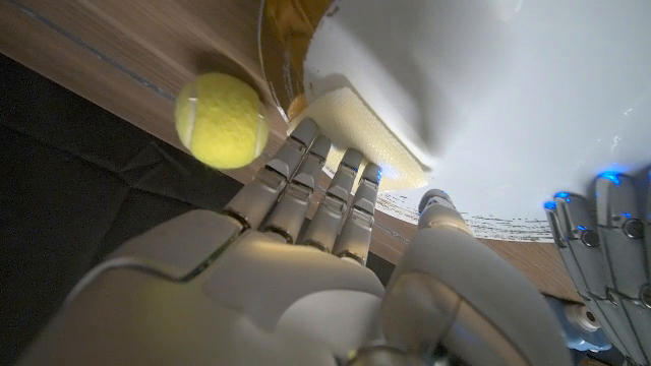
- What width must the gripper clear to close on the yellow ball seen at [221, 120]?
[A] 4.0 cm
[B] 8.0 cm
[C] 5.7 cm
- [C]
